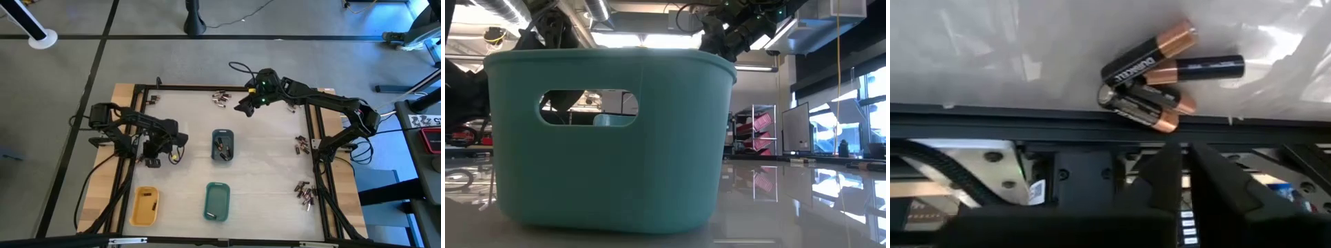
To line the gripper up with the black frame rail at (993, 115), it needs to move 0.09 m left.
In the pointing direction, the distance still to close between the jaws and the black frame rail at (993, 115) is 0.05 m.
